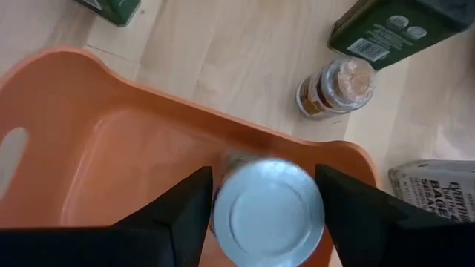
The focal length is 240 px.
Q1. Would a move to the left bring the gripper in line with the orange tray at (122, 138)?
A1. Yes

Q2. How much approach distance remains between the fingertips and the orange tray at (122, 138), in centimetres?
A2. 7.8 centimetres

